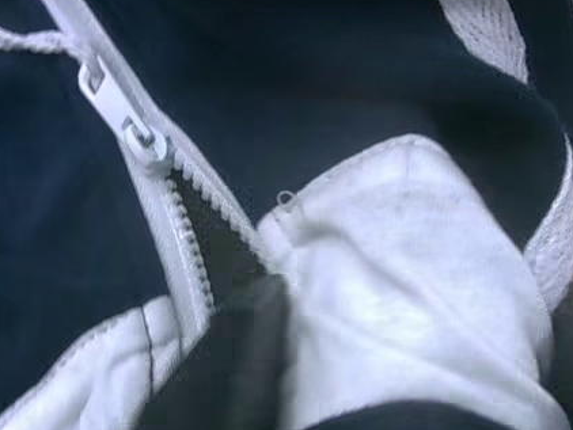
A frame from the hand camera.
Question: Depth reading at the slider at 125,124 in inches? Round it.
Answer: 5

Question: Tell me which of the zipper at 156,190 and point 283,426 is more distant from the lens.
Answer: zipper at 156,190

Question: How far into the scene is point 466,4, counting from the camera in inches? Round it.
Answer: 4

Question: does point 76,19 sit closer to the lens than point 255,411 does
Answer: No

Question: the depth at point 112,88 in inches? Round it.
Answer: 5

